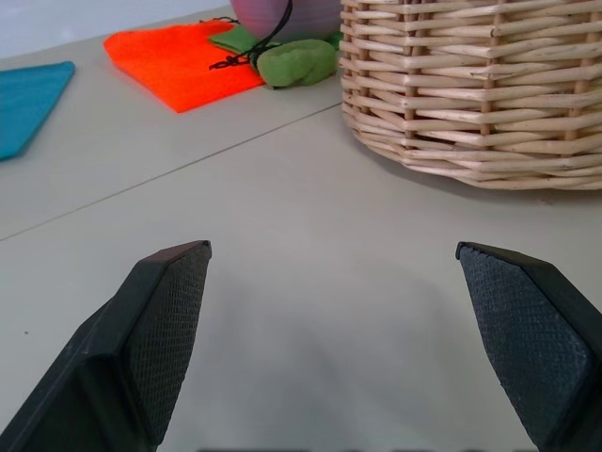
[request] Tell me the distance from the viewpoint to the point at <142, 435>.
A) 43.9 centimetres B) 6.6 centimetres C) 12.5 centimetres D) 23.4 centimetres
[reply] B) 6.6 centimetres
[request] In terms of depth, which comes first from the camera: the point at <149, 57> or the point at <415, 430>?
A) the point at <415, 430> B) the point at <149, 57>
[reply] A) the point at <415, 430>
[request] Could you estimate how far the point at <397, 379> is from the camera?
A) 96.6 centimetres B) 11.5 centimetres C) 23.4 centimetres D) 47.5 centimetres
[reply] B) 11.5 centimetres
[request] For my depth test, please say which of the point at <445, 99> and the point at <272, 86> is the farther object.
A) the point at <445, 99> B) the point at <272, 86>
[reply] B) the point at <272, 86>
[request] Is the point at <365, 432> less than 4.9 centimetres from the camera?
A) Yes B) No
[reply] B) No
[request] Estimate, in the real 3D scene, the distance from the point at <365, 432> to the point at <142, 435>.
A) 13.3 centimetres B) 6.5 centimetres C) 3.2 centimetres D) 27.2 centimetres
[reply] B) 6.5 centimetres
